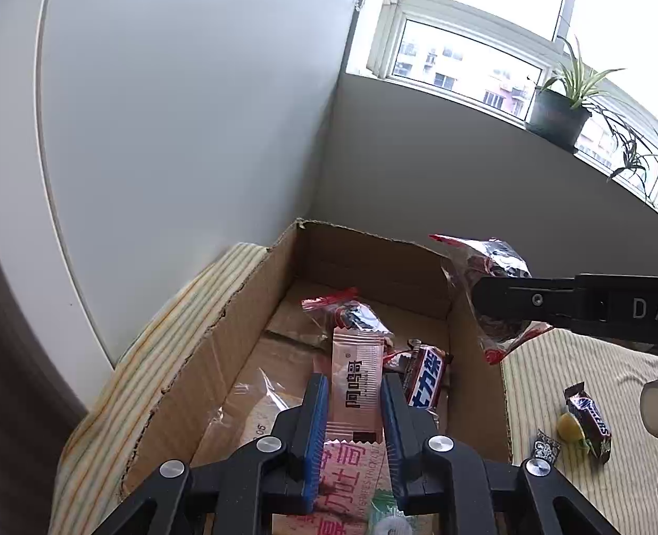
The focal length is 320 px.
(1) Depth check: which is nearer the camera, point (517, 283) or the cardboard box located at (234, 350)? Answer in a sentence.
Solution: In this photo, of point (517, 283) and the cardboard box located at (234, 350), the one closer to the camera is point (517, 283).
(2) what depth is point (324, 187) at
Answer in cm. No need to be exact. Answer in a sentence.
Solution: The distance between the camera and point (324, 187) comes out to 73 cm.
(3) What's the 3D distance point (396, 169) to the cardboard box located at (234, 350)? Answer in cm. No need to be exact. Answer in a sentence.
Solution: Measured point to point, point (396, 169) and the cardboard box located at (234, 350) are 58 cm apart.
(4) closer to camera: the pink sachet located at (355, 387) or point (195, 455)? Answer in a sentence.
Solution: Of the pink sachet located at (355, 387) and point (195, 455), the lower depth value goes to the pink sachet located at (355, 387).
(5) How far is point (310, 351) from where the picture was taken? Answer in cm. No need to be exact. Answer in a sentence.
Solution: In this image, the depth of point (310, 351) is roughly 24 cm.
